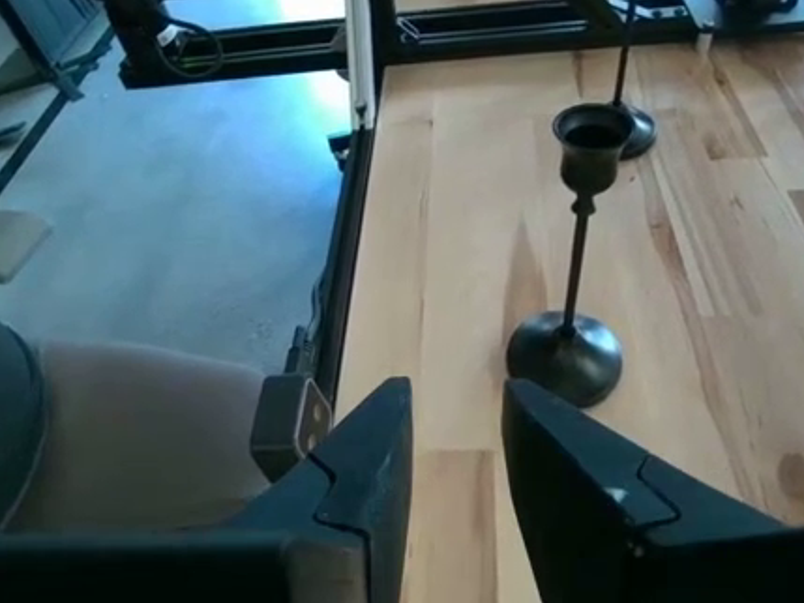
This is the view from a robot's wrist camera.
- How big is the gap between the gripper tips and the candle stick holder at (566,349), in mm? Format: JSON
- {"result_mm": 256}
